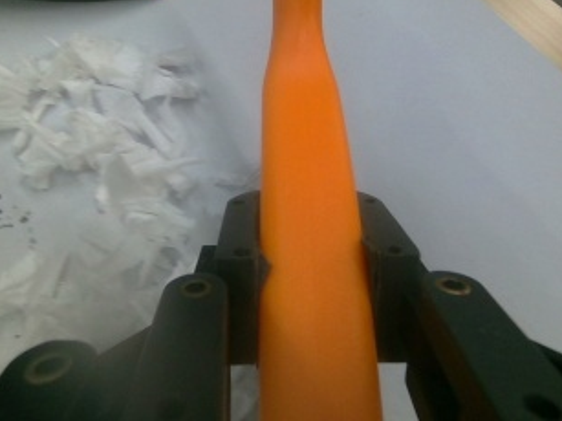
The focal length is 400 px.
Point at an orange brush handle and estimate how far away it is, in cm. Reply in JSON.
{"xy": [317, 335], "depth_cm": 7.2}
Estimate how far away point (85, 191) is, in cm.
16.1
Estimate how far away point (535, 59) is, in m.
0.24
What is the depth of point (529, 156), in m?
0.20
